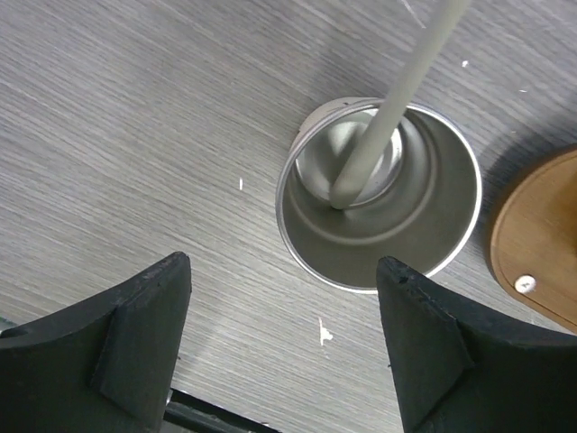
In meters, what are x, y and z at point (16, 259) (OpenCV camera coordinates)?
(-0.176, 0.028, 0.249)

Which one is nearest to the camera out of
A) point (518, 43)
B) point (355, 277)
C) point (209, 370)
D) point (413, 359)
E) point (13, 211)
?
point (413, 359)

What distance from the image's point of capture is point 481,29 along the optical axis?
19.9 centimetres

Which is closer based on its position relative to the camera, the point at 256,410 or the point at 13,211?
the point at 13,211

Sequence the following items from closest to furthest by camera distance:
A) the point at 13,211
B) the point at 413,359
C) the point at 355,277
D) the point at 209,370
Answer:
the point at 413,359 → the point at 355,277 → the point at 13,211 → the point at 209,370

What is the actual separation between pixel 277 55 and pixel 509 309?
21.9cm

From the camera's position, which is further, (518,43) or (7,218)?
(7,218)

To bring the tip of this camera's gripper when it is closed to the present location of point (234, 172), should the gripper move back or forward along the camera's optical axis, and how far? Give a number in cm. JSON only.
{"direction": "forward", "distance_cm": 7.8}

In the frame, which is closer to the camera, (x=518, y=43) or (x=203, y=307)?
(x=518, y=43)

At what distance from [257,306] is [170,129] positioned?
4.97 inches

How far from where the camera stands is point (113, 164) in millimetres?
226

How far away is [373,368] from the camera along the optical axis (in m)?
0.282

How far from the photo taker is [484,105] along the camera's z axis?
21.3 centimetres

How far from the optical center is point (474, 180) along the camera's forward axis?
151mm

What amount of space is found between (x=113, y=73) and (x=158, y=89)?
25mm

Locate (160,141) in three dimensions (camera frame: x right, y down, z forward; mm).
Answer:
(-72, -43, 221)

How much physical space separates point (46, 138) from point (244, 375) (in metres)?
0.204

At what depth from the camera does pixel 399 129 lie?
21.8 centimetres

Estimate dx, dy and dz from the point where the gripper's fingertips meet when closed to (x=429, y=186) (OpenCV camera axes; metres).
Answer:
(0.071, -0.033, 0.040)

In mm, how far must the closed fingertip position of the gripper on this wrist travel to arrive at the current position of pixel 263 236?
95

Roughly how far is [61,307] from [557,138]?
329 mm

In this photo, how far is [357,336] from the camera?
271mm

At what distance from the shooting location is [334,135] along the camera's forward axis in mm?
219

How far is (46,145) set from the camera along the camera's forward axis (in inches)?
8.74

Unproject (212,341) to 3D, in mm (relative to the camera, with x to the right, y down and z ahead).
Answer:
(-54, 88, 273)

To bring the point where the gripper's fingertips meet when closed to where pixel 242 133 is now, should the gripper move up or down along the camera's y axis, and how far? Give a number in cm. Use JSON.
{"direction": "up", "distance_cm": 6.5}

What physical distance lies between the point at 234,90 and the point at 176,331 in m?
0.133
